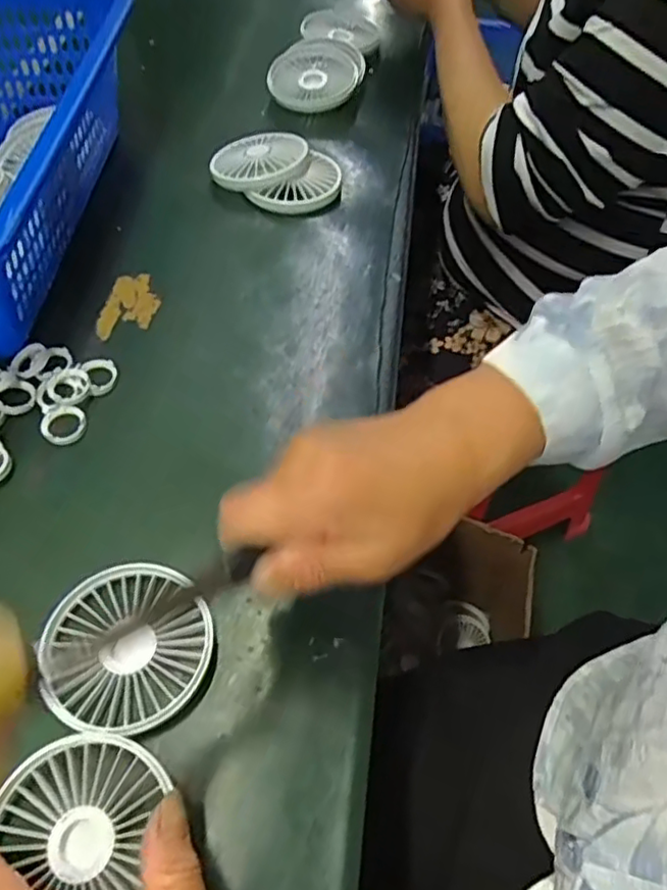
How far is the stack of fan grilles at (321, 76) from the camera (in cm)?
61.2
